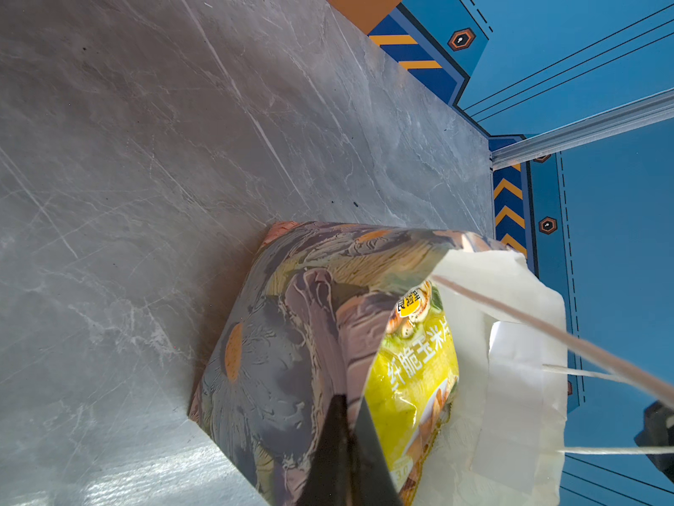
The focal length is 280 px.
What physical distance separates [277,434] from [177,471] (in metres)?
0.23

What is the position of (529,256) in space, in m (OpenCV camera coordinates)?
(0.557, 0.008, 0.790)

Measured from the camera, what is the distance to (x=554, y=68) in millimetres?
551

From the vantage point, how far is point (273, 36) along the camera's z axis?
381 mm

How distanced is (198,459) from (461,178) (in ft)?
2.28

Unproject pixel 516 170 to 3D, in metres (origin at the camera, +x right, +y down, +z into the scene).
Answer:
(0.551, -0.235, 0.839)

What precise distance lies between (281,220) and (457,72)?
0.49m

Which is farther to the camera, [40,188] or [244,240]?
[244,240]

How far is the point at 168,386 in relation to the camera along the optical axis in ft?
0.91

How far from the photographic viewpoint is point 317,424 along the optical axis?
3.99 inches

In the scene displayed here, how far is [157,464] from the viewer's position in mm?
269

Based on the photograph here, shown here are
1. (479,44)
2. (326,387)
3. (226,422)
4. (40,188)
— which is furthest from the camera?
(479,44)

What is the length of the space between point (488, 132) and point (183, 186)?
0.80 meters

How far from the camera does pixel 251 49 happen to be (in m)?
0.36

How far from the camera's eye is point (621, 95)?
0.62m

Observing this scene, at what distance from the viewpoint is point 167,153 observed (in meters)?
0.29

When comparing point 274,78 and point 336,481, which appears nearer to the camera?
point 336,481
